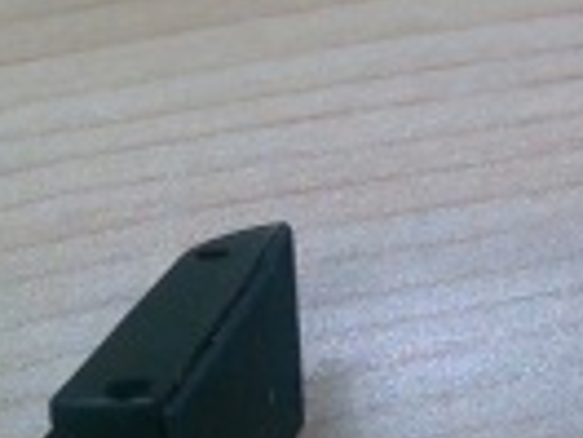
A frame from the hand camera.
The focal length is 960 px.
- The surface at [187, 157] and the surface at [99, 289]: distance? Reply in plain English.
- The surface at [99, 289] lies at a distance from the surface at [187, 157] of about 0.021 m.
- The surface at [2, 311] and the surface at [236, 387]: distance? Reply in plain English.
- The surface at [236, 387] lies at a distance from the surface at [2, 311] of about 0.057 m.
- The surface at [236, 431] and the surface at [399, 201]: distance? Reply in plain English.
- The surface at [399, 201] lies at a distance from the surface at [236, 431] of about 0.054 m.
